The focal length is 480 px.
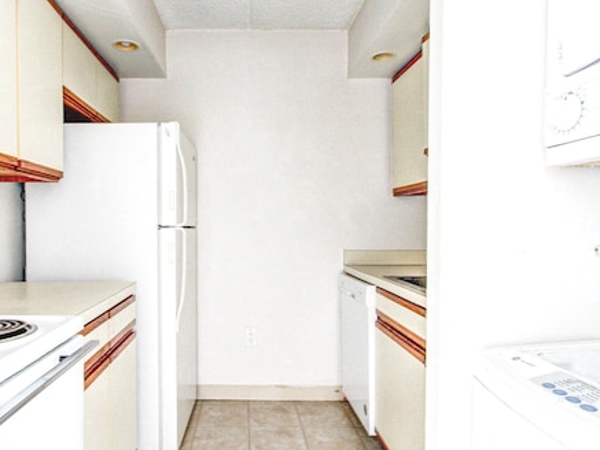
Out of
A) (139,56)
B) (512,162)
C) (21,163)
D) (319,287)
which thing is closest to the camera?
(512,162)

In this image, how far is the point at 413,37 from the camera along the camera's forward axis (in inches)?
105

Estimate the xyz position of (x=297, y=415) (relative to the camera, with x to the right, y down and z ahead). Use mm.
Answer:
(-23, 1175, 2968)

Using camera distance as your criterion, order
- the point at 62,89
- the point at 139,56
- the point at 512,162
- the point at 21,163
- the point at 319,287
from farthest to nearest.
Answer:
the point at 319,287 > the point at 139,56 > the point at 62,89 > the point at 21,163 > the point at 512,162

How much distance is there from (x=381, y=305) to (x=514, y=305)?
45.4 inches

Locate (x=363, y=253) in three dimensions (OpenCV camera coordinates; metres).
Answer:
(0.41, 0.19, 3.27)

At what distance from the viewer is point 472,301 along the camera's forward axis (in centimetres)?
123

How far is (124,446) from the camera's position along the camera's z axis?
1950mm

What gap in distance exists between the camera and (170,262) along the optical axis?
2275mm

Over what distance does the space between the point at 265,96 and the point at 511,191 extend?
2257mm

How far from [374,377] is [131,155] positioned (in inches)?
64.2

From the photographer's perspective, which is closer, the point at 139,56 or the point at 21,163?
the point at 21,163

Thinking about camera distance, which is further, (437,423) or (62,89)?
(62,89)

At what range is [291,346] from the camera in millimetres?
3244

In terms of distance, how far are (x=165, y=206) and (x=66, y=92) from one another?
68 cm

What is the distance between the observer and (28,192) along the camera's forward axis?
216 cm

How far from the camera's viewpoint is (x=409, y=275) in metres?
2.85

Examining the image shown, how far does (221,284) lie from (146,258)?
3.31 feet

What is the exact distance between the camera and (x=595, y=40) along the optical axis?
3.37 ft

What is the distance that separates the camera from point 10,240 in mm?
2197

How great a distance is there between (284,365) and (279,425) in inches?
19.7

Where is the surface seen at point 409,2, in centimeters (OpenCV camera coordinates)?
(49, -101, 225)
